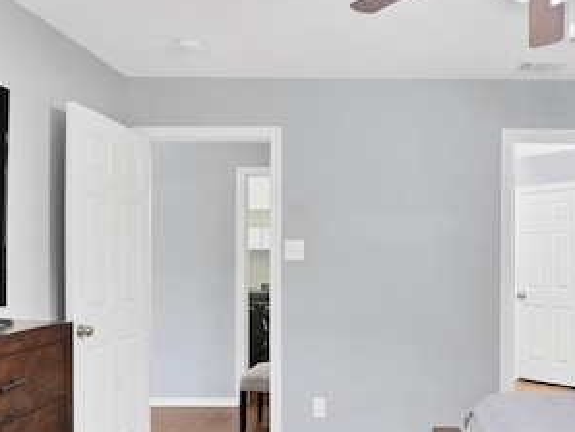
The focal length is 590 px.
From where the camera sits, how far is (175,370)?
5.18m

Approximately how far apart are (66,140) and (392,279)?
186 cm

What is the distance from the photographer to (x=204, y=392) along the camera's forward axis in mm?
5111

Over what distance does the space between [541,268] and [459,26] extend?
11.8 feet

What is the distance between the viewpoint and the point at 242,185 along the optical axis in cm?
515

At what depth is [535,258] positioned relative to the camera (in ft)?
18.7

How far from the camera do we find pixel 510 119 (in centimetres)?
352

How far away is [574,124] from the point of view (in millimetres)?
3440

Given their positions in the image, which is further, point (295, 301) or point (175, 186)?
point (175, 186)

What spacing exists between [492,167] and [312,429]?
77.0 inches

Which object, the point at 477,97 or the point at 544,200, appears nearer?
the point at 477,97

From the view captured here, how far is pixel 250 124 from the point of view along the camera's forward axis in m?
3.82

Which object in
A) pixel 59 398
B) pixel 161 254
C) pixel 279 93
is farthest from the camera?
pixel 161 254

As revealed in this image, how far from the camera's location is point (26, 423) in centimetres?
203

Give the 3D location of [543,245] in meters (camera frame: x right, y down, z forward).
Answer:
(2.59, 0.28, 5.62)

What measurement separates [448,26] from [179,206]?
3.06m

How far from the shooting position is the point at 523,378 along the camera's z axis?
562 cm

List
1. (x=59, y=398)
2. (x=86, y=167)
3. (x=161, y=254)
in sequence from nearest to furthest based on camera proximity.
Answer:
(x=59, y=398) → (x=86, y=167) → (x=161, y=254)

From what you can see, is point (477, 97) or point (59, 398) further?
point (477, 97)

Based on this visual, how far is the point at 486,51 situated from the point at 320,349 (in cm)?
197

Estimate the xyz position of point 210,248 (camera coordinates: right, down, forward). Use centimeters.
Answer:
(-61, 29, 519)

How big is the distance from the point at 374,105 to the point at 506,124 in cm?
82

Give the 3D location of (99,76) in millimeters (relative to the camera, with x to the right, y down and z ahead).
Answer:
(-1005, -761, 3715)
